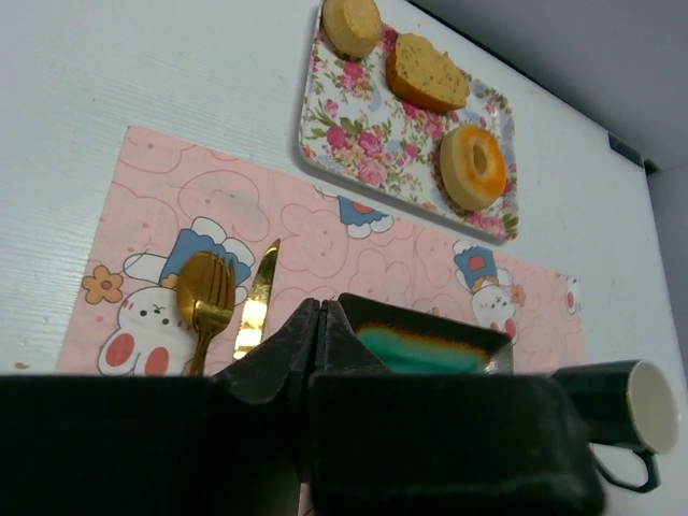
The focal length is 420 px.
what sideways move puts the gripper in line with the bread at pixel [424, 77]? 0.101 metres right, more or less.
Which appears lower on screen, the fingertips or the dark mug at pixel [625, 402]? The dark mug at pixel [625, 402] is lower in the 2D image.
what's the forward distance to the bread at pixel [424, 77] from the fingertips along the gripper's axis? 0.374 metres or so.
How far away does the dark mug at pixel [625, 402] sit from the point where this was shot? Roughly 0.373 metres from the viewpoint.
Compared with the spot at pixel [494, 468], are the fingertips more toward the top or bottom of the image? The fingertips are nearer the top of the image than the spot at pixel [494, 468].
